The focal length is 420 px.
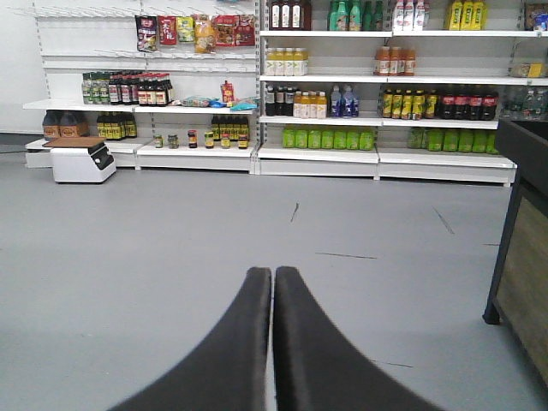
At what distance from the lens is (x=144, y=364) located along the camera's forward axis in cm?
137.2

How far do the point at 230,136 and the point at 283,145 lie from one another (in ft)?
1.403

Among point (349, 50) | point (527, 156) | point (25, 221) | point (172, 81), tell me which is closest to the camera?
point (527, 156)

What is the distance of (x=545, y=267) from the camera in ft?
3.923

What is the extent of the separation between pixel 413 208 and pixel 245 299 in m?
2.635

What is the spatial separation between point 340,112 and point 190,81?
1.229 meters

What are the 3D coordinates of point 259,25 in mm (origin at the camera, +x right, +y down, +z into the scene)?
(-91, -1248, 3157)

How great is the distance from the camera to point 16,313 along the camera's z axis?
63.48 inches

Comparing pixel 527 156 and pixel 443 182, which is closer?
pixel 527 156

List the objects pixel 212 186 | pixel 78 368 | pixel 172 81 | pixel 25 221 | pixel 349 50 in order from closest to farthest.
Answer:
pixel 78 368 → pixel 25 221 → pixel 212 186 → pixel 349 50 → pixel 172 81

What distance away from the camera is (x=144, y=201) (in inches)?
105.08

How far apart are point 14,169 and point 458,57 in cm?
340.9

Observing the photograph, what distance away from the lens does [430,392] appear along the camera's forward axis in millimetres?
1271

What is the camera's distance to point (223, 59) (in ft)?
10.793

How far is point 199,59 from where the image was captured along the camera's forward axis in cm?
331.1

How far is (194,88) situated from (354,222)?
180.7 cm

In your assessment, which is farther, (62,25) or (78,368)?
(62,25)

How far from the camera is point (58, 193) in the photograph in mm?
2812

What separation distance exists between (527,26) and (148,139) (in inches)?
113.45

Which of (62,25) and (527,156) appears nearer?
(527,156)

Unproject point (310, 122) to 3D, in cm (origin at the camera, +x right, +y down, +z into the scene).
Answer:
(27.5, -50.6, 304.9)

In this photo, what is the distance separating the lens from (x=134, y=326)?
60.85 inches

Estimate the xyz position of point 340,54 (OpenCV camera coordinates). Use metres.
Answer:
(0.507, -1.034, 3.162)
